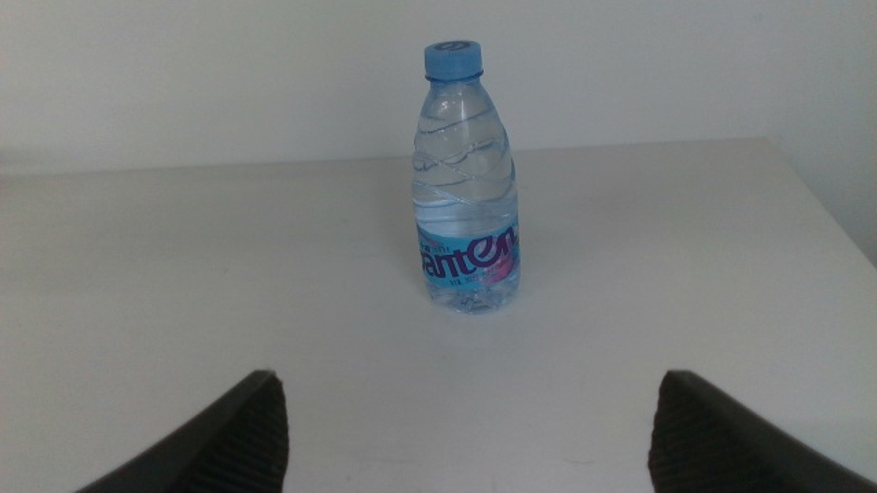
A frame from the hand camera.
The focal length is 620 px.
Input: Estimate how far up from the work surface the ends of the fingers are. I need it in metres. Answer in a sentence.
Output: The drop is 0.162m.
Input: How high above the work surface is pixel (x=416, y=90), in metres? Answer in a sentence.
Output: Its height is 0.069m.
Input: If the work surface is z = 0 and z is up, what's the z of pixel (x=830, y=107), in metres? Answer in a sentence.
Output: Its height is 0.030m.
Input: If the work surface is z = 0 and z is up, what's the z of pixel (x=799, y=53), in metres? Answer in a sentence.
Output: It's 0.083m up.
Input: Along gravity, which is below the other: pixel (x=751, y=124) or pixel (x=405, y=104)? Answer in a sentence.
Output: It's pixel (x=751, y=124).
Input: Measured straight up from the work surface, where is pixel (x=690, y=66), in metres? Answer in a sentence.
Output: Its height is 0.076m.
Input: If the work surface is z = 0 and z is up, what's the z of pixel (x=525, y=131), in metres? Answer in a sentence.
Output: It's 0.020m up.
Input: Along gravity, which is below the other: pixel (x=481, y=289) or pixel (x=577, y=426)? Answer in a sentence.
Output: It's pixel (x=577, y=426).
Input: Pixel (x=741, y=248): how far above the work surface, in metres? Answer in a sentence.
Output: It's 0.000m up.
